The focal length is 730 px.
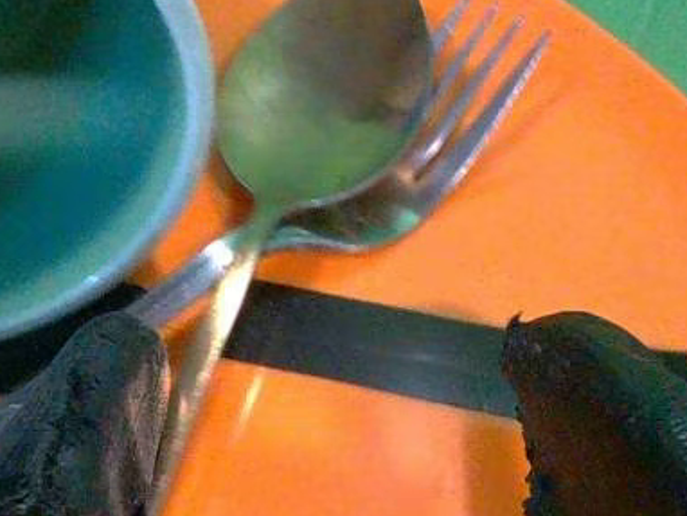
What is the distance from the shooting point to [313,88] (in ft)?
0.498

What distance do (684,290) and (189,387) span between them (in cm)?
10.6

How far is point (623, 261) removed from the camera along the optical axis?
16.1cm

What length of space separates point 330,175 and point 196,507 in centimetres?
6.9

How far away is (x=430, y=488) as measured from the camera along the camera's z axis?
4.81 inches

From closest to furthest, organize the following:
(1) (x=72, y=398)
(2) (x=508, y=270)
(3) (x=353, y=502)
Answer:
1. (1) (x=72, y=398)
2. (3) (x=353, y=502)
3. (2) (x=508, y=270)

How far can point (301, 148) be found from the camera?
0.147 meters

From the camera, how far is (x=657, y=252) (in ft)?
0.539

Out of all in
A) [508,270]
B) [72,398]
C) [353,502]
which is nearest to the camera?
[72,398]

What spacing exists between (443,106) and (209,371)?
0.083 metres

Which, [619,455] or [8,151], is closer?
[619,455]

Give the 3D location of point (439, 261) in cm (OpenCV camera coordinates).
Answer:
(1.9, 0.1, 15.2)

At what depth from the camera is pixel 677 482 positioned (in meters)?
0.068

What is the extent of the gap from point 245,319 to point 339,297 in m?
0.019

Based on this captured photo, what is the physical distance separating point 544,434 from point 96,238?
0.263ft

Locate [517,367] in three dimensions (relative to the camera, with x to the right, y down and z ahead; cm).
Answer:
(2.3, 1.5, 10.1)

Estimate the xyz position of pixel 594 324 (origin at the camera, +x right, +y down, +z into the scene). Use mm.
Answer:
(30, 8, 91)

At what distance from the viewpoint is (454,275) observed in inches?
5.92

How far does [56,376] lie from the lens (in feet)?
0.254

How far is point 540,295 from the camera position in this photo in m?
0.152

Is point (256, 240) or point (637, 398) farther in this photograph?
point (256, 240)

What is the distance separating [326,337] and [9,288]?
0.057 m

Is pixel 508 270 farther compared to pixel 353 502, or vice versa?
pixel 508 270
